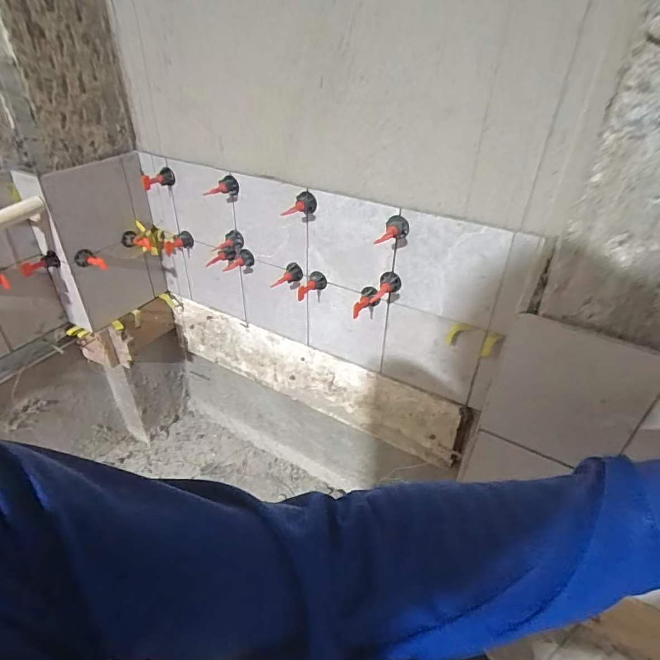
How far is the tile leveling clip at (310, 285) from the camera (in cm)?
70.5
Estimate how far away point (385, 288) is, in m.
0.627
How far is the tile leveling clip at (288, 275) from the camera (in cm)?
73.3
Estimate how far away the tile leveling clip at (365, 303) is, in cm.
66.7
